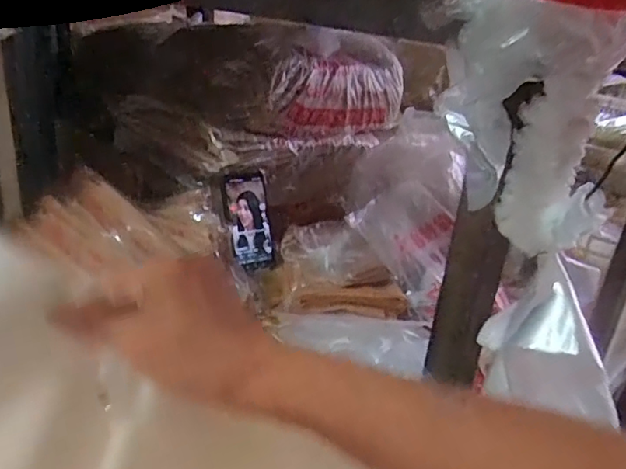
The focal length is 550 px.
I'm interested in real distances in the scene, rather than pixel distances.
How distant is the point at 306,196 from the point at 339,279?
0.25 m

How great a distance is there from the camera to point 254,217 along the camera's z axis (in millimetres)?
864

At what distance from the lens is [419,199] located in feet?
2.79

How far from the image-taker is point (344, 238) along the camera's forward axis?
33.80 inches

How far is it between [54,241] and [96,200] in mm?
78

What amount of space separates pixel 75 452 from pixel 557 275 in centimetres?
34.6

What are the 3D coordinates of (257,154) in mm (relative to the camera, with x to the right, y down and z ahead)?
(-88, -125, 857)

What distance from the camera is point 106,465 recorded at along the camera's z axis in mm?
329

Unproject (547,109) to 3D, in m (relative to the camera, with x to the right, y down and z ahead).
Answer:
(0.159, -0.085, 0.388)

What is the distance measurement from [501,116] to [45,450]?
1.175 feet

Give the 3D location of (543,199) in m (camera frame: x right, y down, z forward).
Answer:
(0.166, -0.026, 0.409)

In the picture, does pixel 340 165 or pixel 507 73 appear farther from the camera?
pixel 340 165

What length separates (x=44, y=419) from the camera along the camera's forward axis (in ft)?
0.99

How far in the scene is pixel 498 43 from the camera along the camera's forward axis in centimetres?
34.5

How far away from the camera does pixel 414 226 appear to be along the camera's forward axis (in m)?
0.82

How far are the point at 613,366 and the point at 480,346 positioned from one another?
90.4cm

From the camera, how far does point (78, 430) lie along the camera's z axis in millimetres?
312

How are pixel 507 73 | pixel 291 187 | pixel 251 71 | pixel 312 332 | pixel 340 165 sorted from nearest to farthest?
pixel 507 73
pixel 312 332
pixel 251 71
pixel 291 187
pixel 340 165

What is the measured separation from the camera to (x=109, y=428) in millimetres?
321

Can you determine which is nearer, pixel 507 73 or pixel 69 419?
pixel 69 419

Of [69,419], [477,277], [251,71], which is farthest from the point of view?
[251,71]

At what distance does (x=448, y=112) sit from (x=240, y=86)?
1.648 ft

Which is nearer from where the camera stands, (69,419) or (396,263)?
(69,419)
